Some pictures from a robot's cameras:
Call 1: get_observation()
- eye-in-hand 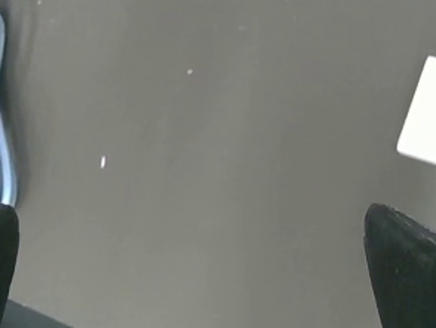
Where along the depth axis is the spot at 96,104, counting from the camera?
16.5 inches.
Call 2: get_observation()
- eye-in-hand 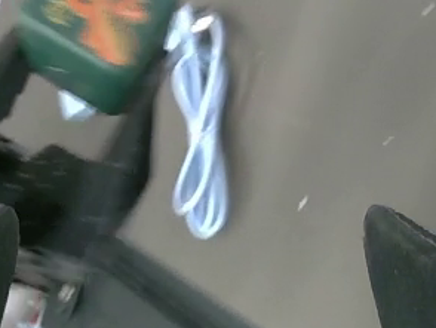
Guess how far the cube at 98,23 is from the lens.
9.6 inches.
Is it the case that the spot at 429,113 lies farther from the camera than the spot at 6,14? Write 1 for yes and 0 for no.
0
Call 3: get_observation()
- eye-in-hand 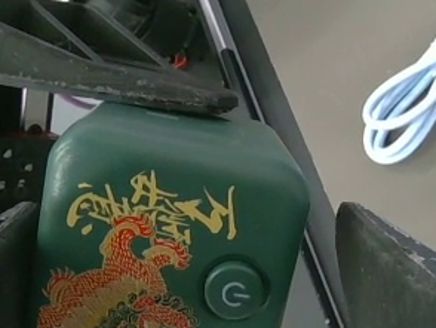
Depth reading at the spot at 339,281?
18.7 inches.
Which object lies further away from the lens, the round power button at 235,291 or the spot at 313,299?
The spot at 313,299.
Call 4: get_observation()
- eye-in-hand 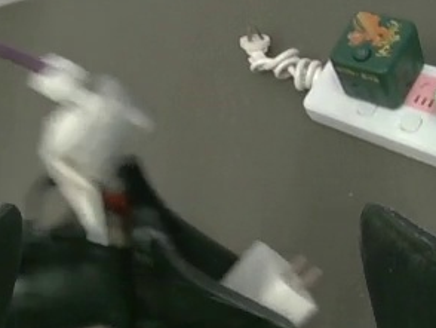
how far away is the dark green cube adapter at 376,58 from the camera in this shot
18.3 inches.
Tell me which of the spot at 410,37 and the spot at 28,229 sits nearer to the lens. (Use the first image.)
The spot at 410,37.
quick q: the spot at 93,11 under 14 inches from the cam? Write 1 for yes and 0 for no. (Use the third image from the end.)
1
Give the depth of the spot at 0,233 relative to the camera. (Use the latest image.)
5.1 inches.
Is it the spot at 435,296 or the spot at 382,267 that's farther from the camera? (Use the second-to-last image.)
The spot at 382,267.
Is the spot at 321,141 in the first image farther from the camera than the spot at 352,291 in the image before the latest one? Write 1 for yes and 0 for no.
1
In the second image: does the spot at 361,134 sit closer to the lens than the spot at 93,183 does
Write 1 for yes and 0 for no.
0
